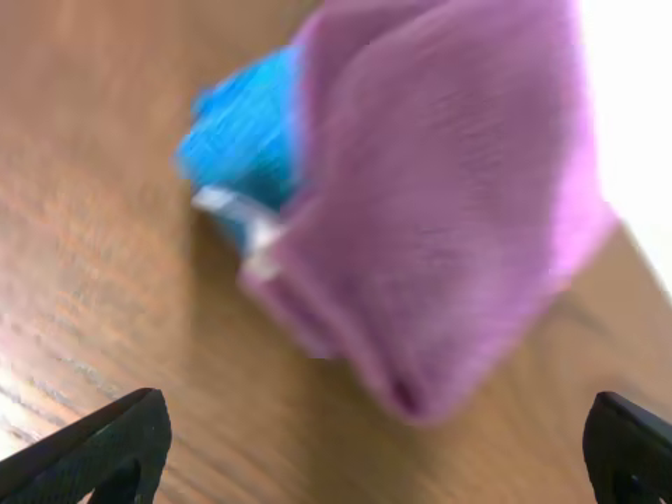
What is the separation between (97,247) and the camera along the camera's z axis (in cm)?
17.7

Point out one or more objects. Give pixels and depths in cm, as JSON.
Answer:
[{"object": "cloth", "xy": [454, 210], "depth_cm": 15.9}]

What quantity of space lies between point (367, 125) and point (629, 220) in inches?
10.11

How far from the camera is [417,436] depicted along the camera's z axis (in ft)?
0.78

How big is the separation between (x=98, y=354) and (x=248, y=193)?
8.3 cm

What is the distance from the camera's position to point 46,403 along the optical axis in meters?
0.17

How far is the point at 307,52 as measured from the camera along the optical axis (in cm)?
16.6

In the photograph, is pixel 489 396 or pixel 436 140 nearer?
pixel 436 140

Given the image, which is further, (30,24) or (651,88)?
(651,88)

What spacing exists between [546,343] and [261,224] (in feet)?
0.70

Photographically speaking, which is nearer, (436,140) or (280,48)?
(436,140)

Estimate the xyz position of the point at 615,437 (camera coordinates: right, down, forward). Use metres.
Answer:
(0.052, 0.034, 0.080)

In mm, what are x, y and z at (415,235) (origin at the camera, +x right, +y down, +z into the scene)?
(27, -5, 153)

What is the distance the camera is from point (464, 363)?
0.17m

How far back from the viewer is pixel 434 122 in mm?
153

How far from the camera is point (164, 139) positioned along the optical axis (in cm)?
18.5

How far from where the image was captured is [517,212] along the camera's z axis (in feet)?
0.58

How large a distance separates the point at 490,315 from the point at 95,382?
15.4 cm
